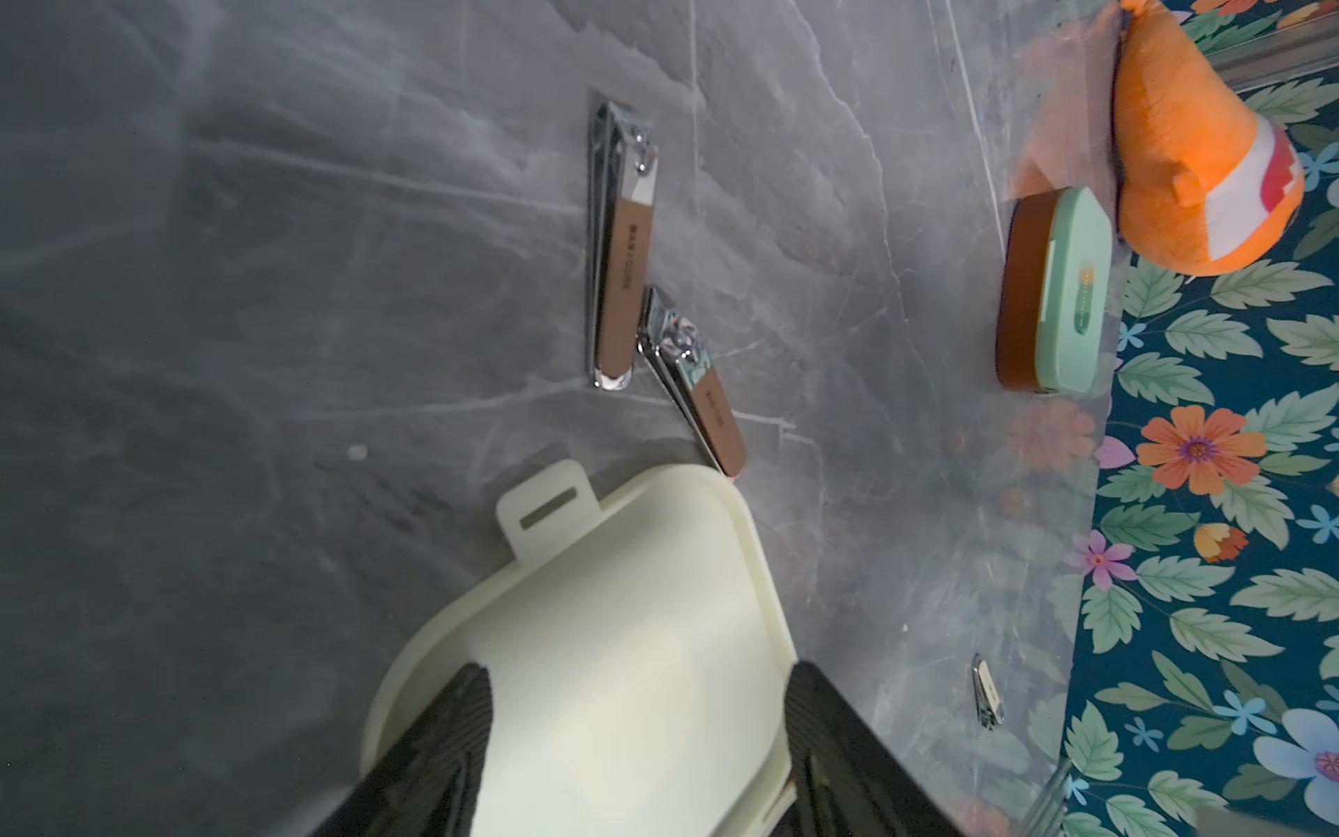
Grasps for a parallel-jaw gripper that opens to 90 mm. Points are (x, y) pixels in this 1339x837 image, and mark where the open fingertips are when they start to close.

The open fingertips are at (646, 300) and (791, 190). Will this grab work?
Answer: No

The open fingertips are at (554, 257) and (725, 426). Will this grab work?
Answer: No

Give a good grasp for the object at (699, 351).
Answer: [[579, 469], [716, 258]]

